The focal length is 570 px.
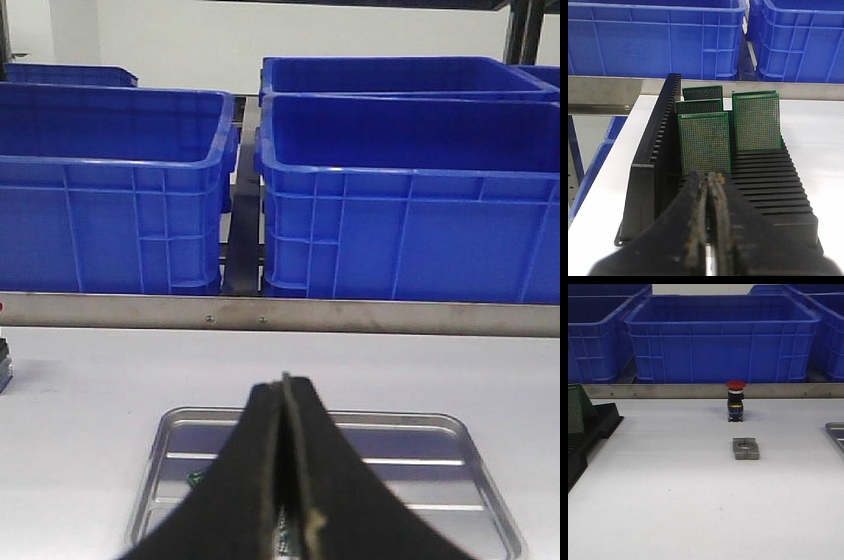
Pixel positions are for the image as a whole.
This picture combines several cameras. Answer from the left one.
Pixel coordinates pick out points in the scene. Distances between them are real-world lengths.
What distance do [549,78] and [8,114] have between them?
920 mm

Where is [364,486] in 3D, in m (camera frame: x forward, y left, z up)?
(0.077, -0.011, -0.027)

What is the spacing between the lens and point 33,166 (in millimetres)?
536

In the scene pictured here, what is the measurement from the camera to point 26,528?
0.357m

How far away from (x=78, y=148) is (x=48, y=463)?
0.546m

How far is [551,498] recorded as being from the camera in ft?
1.308

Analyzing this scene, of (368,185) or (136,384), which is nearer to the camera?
(136,384)

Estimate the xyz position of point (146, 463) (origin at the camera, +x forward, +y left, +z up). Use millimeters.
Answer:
(414, 96, -131)

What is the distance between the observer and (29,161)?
534mm

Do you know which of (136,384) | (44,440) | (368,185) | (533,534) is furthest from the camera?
(368,185)

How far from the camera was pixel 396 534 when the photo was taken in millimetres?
66

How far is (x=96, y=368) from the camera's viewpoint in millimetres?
533

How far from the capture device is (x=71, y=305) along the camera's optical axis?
605 mm

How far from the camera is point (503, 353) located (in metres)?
0.585

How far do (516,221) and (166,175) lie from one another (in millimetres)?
346

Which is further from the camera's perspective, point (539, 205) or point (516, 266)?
point (516, 266)

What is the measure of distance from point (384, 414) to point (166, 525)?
16.41 inches

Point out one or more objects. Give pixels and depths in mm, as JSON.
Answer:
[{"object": "tray", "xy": [393, 466], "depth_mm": 418}]
